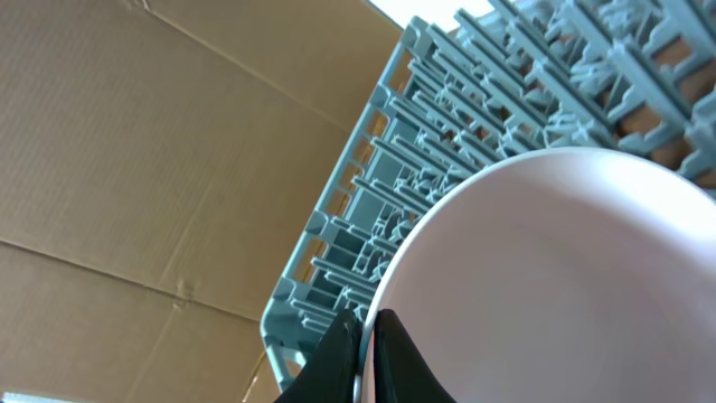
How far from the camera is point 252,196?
60.7cm

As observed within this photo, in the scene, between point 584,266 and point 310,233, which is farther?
point 310,233

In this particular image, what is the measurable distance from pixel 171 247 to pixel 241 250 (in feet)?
0.345

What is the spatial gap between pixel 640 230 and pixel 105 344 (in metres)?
0.675

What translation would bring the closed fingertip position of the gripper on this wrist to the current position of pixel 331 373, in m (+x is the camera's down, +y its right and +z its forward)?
(-0.003, -0.004, -0.031)

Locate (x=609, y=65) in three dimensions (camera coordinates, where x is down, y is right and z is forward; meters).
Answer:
(-0.109, 0.197, 0.286)

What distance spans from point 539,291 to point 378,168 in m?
0.368

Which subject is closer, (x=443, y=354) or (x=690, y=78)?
(x=443, y=354)

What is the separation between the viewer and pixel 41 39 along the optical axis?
18.53 inches

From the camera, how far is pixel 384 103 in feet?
1.609

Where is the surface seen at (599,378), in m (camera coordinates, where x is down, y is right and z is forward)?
(0.064, 0.086, 0.130)

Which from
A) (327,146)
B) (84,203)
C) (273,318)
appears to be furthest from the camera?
(327,146)

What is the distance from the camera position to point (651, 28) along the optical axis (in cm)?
27.7

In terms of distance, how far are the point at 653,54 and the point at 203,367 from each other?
70.9cm

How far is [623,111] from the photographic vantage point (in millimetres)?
266

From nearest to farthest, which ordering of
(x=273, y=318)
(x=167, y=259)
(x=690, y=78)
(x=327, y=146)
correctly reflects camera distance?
(x=690, y=78), (x=273, y=318), (x=167, y=259), (x=327, y=146)

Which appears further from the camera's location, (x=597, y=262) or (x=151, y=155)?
(x=151, y=155)

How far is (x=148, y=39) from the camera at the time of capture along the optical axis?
519 millimetres

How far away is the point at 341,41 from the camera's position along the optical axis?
634mm

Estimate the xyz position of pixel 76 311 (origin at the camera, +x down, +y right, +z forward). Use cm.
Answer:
(16.0, -41.7, 52.7)

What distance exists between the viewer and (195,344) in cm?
60.0

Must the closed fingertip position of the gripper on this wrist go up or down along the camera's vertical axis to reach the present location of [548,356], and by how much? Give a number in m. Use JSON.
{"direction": "down", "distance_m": 0.023}

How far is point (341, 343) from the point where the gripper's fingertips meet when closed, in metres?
0.020

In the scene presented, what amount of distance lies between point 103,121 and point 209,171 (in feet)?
0.512

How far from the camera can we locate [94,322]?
1.764ft

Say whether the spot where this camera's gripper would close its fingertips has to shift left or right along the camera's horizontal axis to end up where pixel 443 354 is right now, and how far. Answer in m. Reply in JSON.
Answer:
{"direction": "right", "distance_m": 0.030}

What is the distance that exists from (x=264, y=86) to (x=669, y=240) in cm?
57.7
